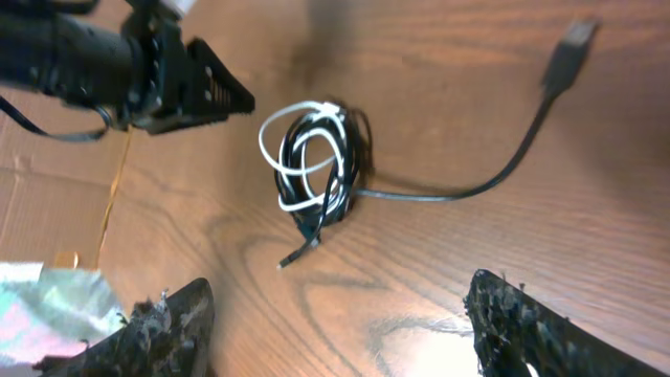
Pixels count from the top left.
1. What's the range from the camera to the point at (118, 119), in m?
Around 0.249 m
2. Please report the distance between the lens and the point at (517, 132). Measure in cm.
Around 21.7 cm
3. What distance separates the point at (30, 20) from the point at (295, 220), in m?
Around 0.237 m
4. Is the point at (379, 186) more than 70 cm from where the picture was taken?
No
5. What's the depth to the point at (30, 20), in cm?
Around 19.9 cm
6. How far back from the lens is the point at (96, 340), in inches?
Around 34.6 in
